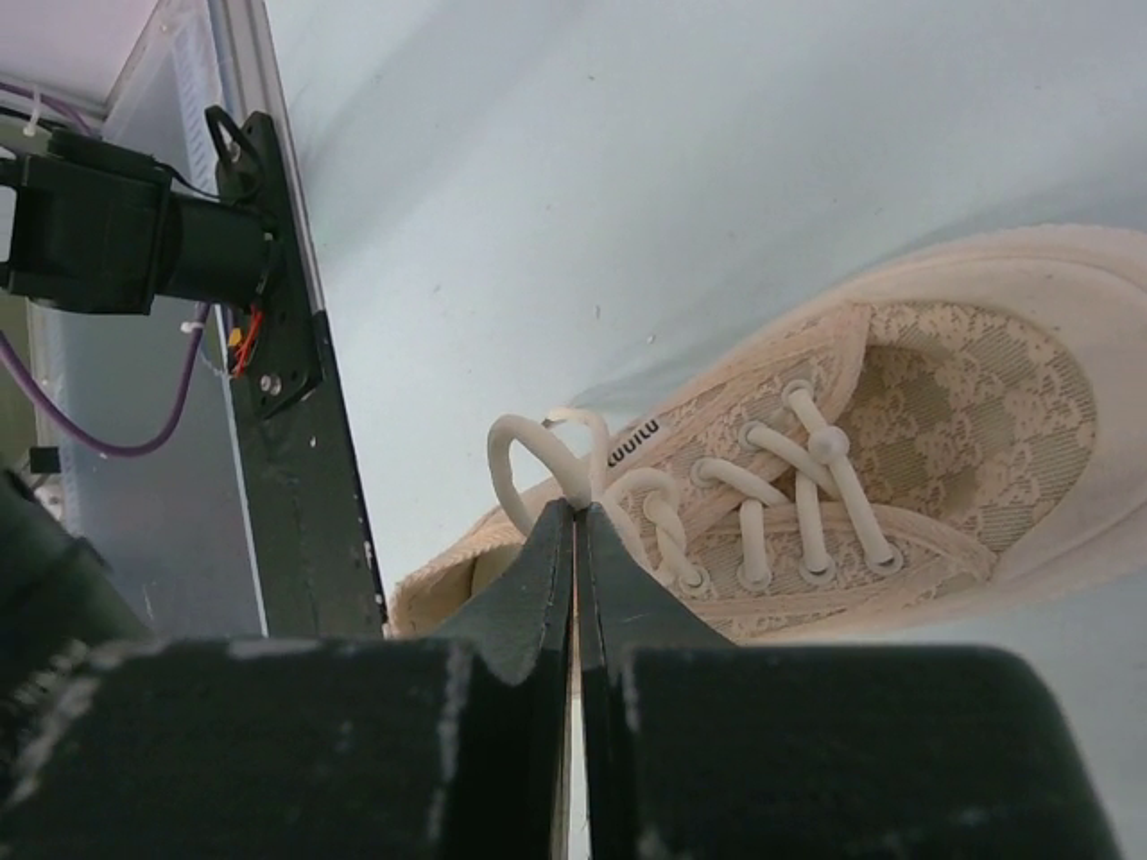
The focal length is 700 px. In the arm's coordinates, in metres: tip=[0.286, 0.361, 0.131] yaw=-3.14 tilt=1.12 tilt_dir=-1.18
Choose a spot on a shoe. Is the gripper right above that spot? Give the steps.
Shoe: pixel (914, 452)
Spot straight below the gripper: (678, 510)
Error right in the picture ≈ 0.051 m
Error up in the picture ≈ 0.014 m
Picture right, in the arm's axes = (cos(yaw), sin(yaw)) = (cos(-3.14), sin(-3.14)) = (-1.000, -0.002)
Picture up, in the arm's axes = (-sin(yaw), cos(yaw)) = (0.002, -1.000)
Move = error right × picture right + error up × picture up = 0.051 × (-1.000, -0.002) + 0.014 × (0.002, -1.000) = (-0.051, -0.014) m
New position = tip + move = (0.286, 0.361) + (-0.051, -0.014) = (0.235, 0.347) m
Distance to move = √((-0.051)² + (-0.014)²) = 0.053 m
Lined up (within 0.02 m)? 0.053 ≥ 0.02, so no
